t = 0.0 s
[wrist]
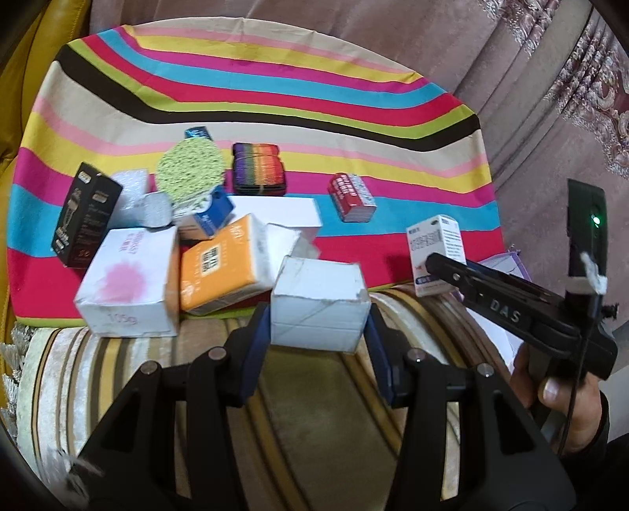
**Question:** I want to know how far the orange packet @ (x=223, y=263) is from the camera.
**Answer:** 15.0 centimeters

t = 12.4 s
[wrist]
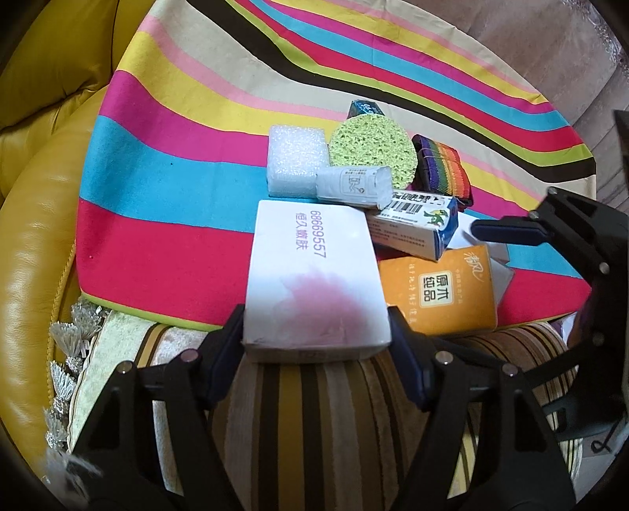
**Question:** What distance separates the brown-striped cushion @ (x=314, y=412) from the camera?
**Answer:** 8.9 centimeters

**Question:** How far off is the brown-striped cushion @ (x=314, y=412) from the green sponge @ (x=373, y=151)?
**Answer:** 19.0 centimeters

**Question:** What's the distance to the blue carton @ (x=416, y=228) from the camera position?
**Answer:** 12.8 centimeters

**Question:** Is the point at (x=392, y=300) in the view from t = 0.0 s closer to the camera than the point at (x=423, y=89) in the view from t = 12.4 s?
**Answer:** yes

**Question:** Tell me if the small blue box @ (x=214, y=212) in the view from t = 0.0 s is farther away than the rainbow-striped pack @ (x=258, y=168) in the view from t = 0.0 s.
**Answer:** no

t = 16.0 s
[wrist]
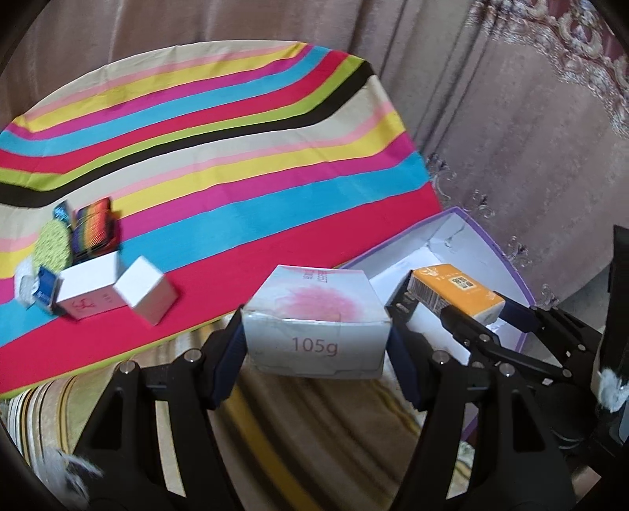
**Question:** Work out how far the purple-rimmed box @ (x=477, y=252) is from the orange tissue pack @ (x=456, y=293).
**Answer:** 29.3 centimeters

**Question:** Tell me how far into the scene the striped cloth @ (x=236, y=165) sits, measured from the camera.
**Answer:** 33.6 centimeters

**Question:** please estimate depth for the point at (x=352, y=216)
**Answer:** 31.6 centimeters

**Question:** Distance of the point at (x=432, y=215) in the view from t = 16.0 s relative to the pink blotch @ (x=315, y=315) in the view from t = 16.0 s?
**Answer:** 30.8 centimeters

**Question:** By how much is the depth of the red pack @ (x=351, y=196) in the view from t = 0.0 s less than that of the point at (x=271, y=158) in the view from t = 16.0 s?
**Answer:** 9.0 centimeters

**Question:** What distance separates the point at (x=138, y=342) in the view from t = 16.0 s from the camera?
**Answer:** 16.5 centimeters

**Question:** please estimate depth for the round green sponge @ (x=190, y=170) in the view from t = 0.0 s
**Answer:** 21.7 centimeters

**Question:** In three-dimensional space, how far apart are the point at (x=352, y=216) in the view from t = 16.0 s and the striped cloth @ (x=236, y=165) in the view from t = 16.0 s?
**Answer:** 18.7 centimeters

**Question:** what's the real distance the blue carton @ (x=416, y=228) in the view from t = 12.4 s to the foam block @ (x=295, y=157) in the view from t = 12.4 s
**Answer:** 10.1 centimeters

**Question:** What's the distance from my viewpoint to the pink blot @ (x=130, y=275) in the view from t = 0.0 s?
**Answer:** 11.8 centimeters

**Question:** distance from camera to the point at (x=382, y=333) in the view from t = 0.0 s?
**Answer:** 8.8 centimeters

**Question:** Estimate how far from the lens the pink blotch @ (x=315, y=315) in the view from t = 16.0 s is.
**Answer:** 10.0 centimeters

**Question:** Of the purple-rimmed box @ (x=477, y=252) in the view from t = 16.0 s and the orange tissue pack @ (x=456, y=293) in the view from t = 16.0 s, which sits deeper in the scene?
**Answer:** the purple-rimmed box

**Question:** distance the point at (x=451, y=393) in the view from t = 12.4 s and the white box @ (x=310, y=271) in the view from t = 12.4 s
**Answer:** 7.9 centimeters

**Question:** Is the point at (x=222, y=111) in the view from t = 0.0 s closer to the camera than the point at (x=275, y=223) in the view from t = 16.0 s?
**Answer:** no

